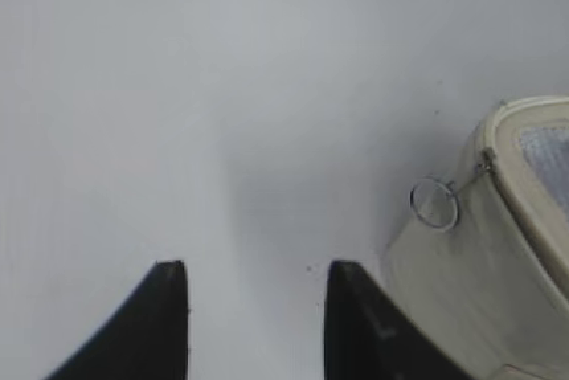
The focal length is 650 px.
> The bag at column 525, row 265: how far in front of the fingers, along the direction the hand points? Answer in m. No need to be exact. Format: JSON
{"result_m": 0.15}
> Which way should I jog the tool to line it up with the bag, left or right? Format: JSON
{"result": "right"}
